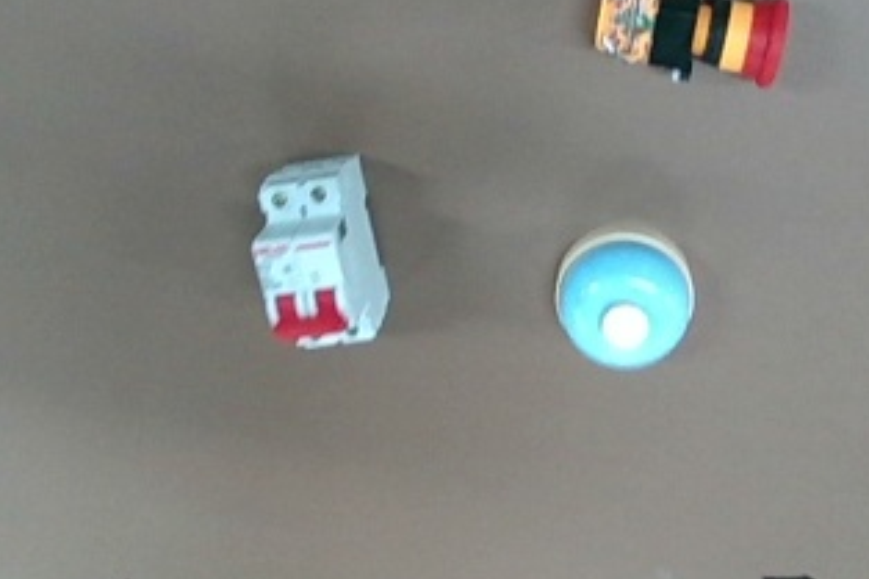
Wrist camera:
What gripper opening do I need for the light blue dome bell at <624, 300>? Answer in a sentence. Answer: The light blue dome bell at <624, 300> has a width of 61 mm.
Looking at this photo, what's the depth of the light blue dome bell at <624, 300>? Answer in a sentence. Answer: In this image, the depth of the light blue dome bell at <624, 300> is roughly 475 mm.
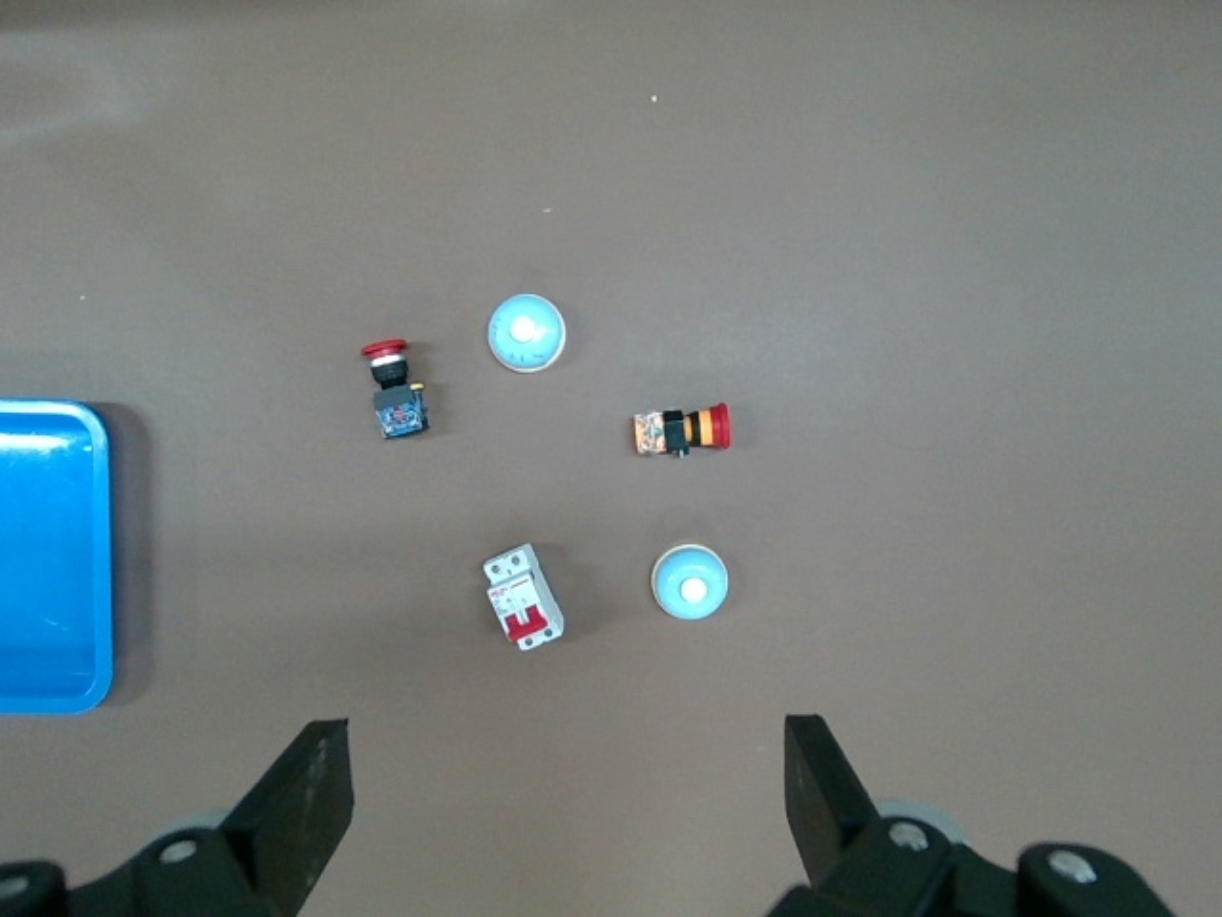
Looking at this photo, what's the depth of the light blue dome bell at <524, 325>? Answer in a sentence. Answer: In this image, the depth of the light blue dome bell at <524, 325> is roughly 588 mm.
